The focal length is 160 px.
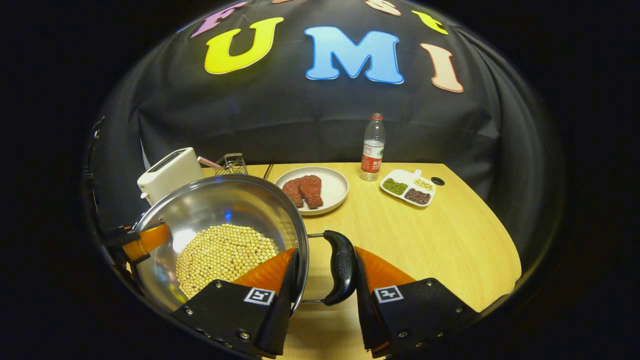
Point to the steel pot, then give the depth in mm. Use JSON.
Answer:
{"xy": [220, 210], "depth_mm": 207}

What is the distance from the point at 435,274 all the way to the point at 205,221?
41.7 cm

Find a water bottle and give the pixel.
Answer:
[372, 147]

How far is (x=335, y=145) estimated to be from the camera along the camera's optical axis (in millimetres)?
579

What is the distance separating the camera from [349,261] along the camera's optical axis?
10.2 cm

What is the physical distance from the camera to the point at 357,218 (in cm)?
35.7

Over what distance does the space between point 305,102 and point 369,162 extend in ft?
1.043

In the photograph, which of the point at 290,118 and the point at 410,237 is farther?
the point at 290,118

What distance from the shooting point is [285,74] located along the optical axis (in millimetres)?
418

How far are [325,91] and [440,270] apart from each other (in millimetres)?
646

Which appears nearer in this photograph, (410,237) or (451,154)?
(410,237)

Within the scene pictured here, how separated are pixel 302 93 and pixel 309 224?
0.473 meters

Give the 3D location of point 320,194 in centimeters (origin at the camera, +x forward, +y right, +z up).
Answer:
(41.6, -0.2, -3.2)

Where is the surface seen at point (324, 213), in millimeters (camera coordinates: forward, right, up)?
(379, 8, -82)

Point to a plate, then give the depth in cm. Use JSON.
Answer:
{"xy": [329, 192], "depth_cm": 43.9}

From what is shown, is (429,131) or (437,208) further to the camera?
(429,131)

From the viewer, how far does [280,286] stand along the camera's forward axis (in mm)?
74

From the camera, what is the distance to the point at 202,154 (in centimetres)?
57.9

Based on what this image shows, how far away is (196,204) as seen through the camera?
19.4 cm

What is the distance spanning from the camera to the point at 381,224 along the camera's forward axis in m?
0.335
